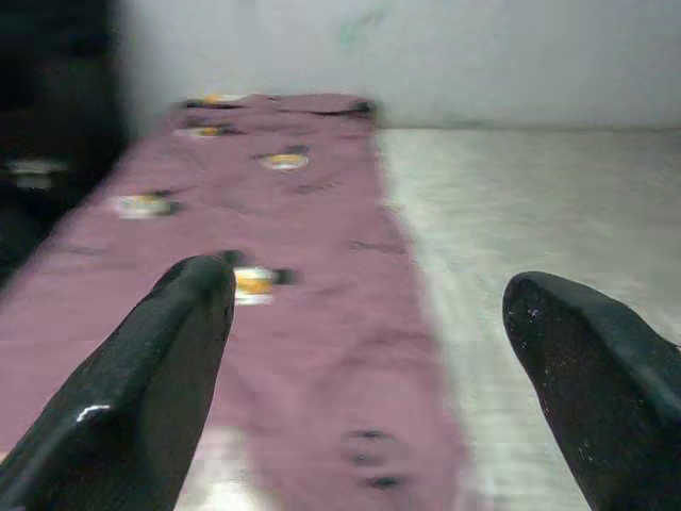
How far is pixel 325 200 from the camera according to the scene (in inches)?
33.93

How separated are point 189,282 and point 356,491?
34.8cm

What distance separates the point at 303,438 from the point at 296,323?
174 millimetres

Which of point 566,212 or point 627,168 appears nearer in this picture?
point 566,212

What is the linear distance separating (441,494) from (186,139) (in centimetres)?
99.5

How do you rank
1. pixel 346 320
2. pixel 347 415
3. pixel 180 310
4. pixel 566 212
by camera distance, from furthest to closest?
pixel 566 212 → pixel 346 320 → pixel 347 415 → pixel 180 310

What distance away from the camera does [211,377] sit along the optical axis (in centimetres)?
8.8

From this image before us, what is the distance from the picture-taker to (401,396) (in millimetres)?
468

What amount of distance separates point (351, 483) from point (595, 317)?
359 millimetres

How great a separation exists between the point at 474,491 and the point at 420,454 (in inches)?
2.14

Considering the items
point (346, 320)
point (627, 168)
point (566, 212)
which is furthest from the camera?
point (627, 168)

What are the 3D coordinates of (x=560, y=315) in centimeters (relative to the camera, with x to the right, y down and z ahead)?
(4.0, 1.1, 8.0)

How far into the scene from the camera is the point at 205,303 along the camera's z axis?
3.21 inches

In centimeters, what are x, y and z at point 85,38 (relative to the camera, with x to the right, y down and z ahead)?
(-54.2, -45.3, 91.6)

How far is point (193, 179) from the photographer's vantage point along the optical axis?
3.037 feet

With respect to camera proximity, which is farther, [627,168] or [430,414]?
[627,168]

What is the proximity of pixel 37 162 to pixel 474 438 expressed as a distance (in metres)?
1.085

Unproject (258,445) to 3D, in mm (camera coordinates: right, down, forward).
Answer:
(-75, 169, 385)

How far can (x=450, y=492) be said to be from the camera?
0.383m

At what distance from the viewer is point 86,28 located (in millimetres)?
916

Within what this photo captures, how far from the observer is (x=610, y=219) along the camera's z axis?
86.6cm

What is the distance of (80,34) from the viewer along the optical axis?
35.71 inches

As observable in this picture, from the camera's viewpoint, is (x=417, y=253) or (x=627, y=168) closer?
(x=417, y=253)
